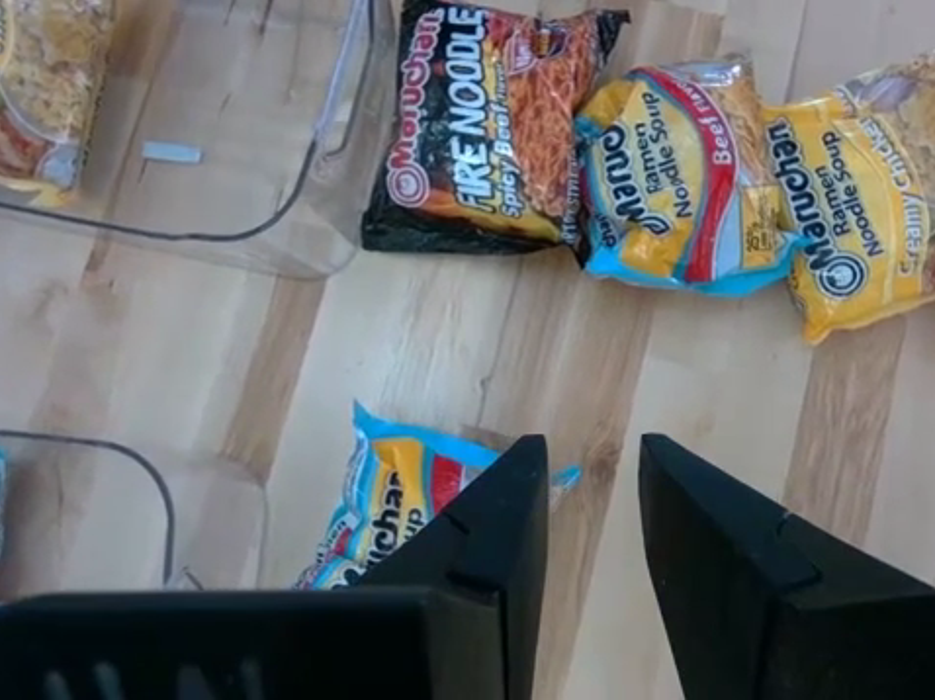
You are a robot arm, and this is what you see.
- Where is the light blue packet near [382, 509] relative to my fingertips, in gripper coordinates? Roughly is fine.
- You'd move 8 centimetres left, 11 centimetres down and 15 centimetres forward.
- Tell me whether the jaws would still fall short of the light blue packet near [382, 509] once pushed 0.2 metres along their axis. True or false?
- false
